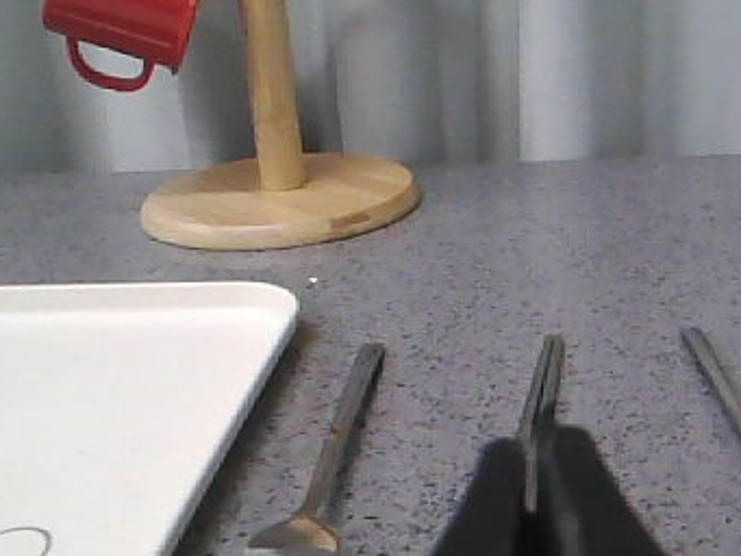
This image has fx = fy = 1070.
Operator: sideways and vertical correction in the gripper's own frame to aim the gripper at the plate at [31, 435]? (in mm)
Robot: left 167, then down 122
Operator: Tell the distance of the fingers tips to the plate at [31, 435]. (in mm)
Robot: 296
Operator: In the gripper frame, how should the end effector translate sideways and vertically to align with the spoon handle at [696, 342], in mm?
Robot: right 63, then down 116
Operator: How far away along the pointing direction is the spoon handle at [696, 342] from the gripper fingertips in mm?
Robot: 270
